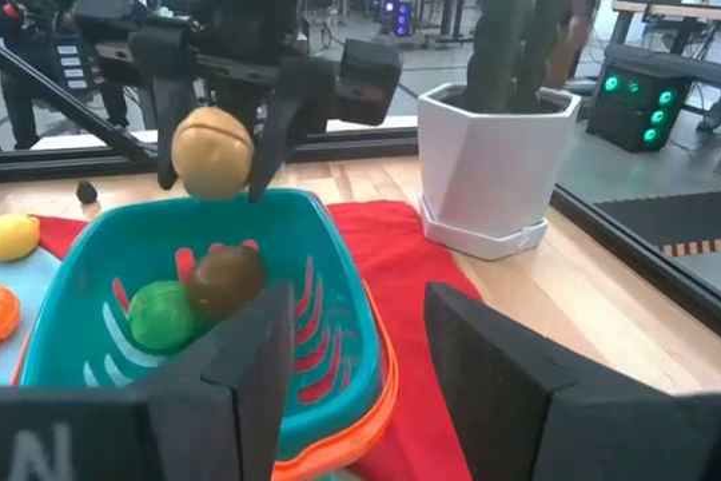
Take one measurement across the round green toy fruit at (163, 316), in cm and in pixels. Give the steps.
Actual span ≈ 4.8 cm
Edges: (134, 341), (187, 297)
Apparent span = √((187 - 134)² + (341 - 297)²) = 69 px
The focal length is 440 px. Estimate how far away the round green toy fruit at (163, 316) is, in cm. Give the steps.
Distance from the camera = focal length · actual span / apparent span = 440 · 4.8 / 69 = 30.6 cm
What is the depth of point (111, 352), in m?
0.283
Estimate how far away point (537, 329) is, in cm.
34.1
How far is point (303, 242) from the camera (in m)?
0.335
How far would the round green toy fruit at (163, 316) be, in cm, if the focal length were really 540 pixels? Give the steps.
Distance from the camera = focal length · actual span / apparent span = 540 · 4.8 / 69 = 37.6 cm
